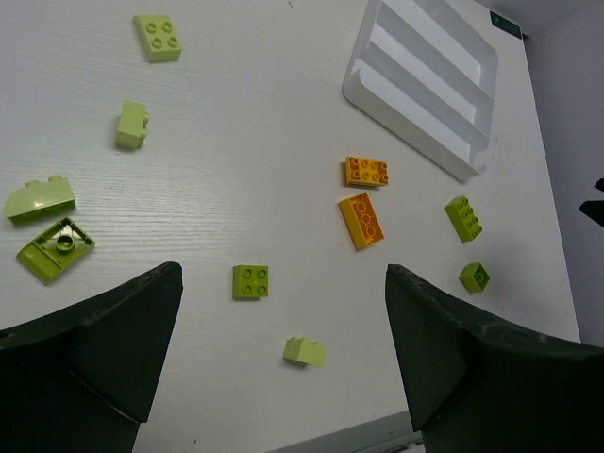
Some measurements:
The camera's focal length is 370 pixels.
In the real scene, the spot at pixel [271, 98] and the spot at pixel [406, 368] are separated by 38.5 centimetres, point to point.
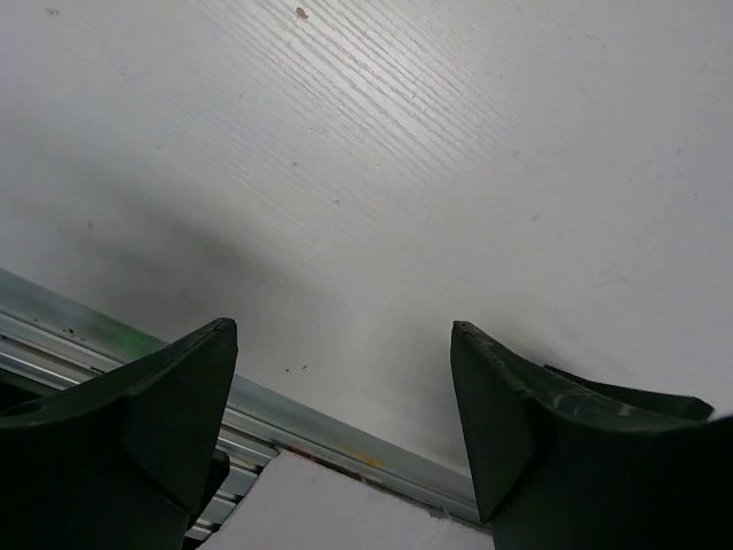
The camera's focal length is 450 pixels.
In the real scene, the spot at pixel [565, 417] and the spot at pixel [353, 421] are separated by 28.3 centimetres, point to point.
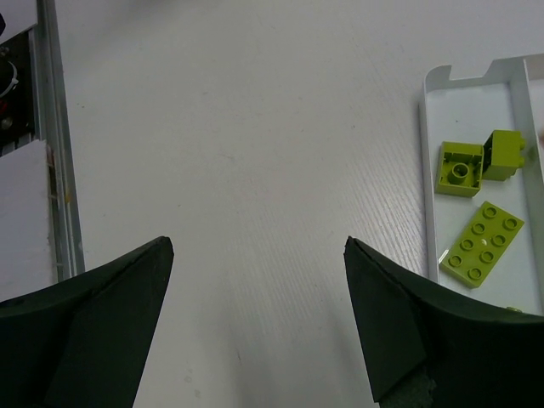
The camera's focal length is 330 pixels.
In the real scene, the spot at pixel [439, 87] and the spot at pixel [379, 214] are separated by 13.9 centimetres, point to point.
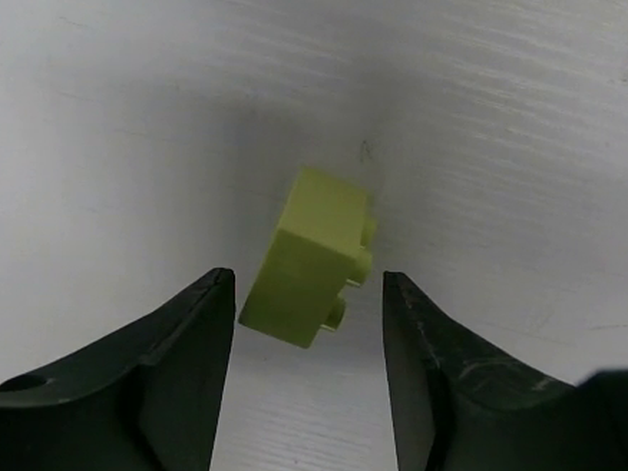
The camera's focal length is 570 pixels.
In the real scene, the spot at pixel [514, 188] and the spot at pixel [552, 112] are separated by 2.2 centimetres, point to point.
